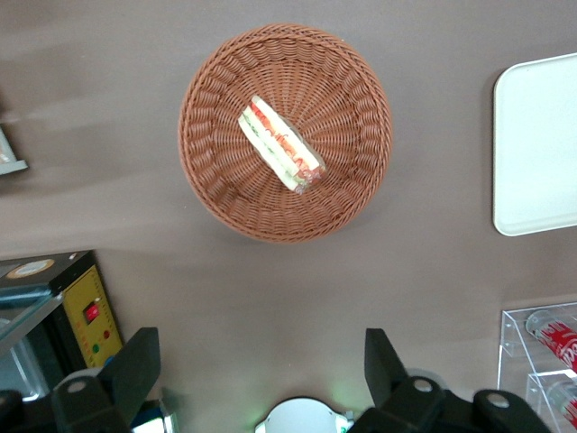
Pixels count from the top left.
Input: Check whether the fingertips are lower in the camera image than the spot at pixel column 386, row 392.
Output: No.
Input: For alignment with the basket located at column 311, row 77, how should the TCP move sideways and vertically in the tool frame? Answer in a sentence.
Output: To aim the arm at the basket, jog it 4.3 cm to the right and 19.7 cm up.
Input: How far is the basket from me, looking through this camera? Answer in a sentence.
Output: Seen from the camera, the basket lies at a depth of 48.9 cm.
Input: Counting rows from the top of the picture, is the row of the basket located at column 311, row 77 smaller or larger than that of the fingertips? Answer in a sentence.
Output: The row number is smaller for the basket located at column 311, row 77.
